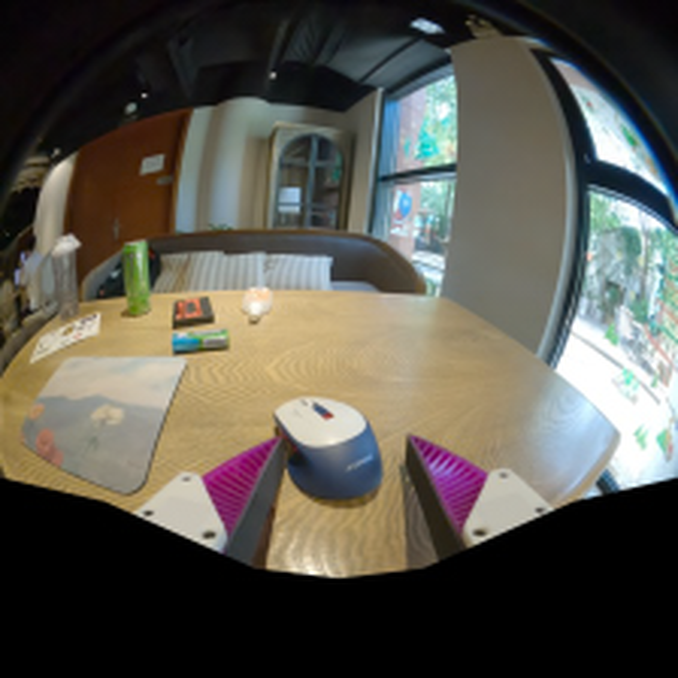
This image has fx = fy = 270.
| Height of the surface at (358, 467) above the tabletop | 3.6 centimetres |
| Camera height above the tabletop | 17.5 centimetres |
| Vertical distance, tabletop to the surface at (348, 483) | 2.7 centimetres |
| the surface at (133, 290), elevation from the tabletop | 5.5 centimetres |
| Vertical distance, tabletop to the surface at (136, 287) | 6.0 centimetres |
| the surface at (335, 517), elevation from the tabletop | 0.0 centimetres |
